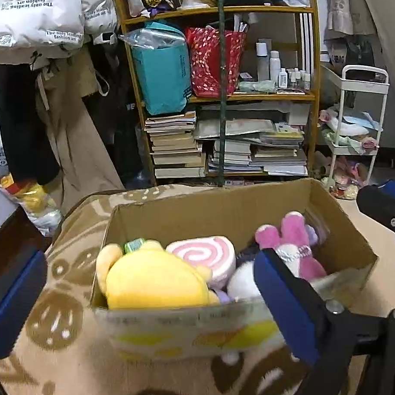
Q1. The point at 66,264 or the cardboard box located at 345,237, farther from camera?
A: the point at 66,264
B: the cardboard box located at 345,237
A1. A: the point at 66,264

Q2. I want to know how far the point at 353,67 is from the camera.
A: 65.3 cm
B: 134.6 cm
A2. A: 65.3 cm

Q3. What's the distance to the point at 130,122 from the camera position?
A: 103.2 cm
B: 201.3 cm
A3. A: 103.2 cm

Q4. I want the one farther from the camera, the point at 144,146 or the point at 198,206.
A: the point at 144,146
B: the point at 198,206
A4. A: the point at 144,146

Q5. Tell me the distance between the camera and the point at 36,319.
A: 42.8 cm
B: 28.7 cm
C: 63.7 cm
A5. B: 28.7 cm

